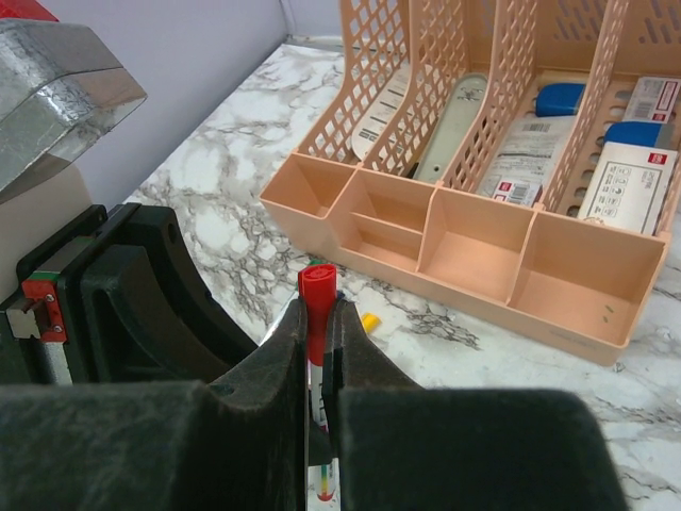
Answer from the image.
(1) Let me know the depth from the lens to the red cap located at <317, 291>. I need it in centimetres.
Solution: about 13.7 cm
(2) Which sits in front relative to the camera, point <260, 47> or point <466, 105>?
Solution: point <466, 105>
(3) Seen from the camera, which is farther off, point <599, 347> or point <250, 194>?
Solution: point <250, 194>
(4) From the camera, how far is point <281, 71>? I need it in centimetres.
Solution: about 68.9 cm
